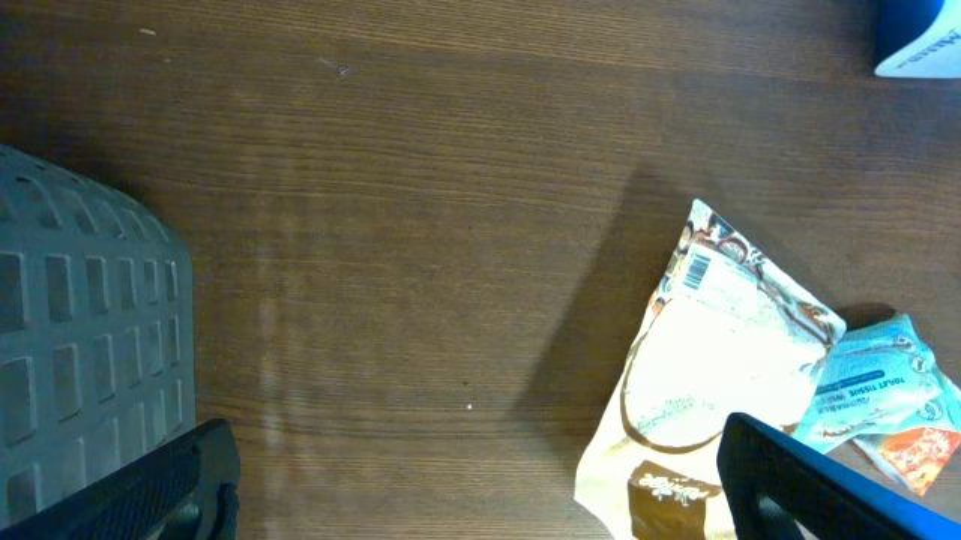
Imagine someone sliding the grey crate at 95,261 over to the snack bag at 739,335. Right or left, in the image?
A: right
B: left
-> A
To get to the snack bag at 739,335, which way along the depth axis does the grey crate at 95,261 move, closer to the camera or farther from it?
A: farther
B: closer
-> A
